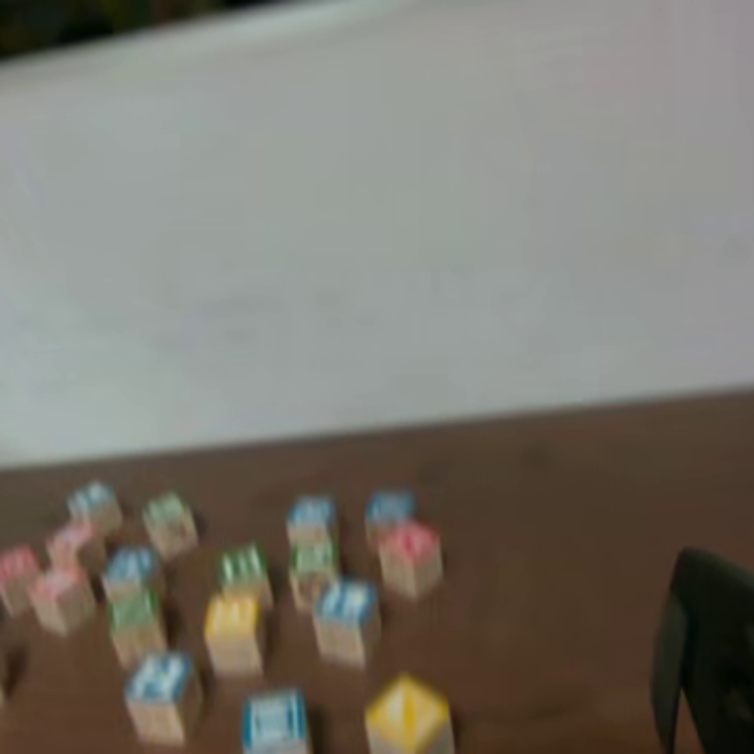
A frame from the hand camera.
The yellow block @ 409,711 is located 260 mm from the end effector's fingertips.
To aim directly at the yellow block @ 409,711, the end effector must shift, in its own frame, down.
